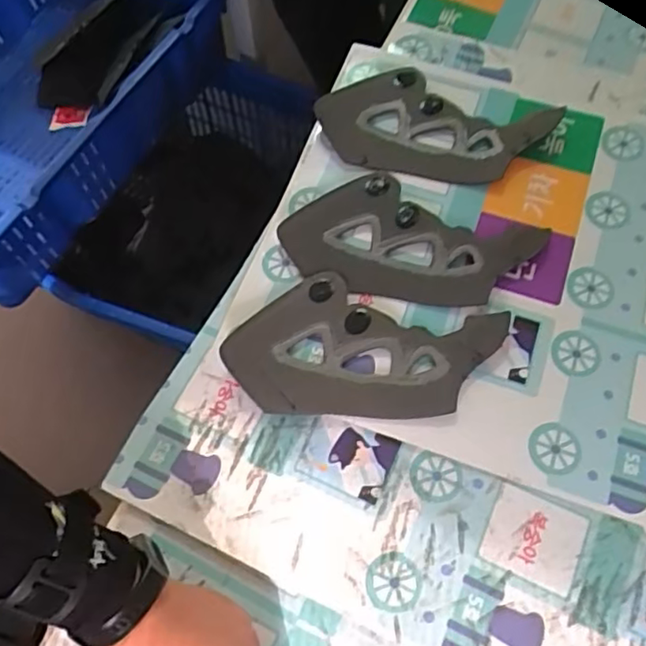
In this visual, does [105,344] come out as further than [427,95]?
Yes

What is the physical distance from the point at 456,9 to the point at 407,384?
0.47 meters

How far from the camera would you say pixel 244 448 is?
1.623 feet

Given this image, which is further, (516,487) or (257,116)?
(257,116)

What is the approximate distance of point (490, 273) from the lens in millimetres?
554

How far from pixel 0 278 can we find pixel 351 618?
2.396 feet

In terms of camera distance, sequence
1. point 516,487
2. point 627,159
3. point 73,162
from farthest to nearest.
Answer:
1. point 73,162
2. point 627,159
3. point 516,487

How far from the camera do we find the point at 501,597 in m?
0.45

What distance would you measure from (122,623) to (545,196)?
50.4 cm

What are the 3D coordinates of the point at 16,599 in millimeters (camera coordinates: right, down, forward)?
(-163, 147, 333)

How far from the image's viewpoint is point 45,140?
110.6 cm

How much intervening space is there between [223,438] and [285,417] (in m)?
0.05

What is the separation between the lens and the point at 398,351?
52.3 cm

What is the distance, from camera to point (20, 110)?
114.7cm

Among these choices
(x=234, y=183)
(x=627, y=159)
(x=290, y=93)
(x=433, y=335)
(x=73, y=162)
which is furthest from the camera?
(x=234, y=183)

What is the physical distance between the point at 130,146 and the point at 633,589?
906mm

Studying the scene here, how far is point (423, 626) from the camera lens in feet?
1.45

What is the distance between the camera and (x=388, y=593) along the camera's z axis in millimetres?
451

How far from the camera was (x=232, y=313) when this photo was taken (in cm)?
54.4

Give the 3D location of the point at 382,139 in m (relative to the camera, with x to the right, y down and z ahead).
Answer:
(0.061, -0.186, 0.636)

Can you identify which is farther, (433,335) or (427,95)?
(427,95)

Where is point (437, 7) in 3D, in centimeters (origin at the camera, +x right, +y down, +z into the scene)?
(13.1, -35.9, 71.2)

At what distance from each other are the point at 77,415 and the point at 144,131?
0.66 metres
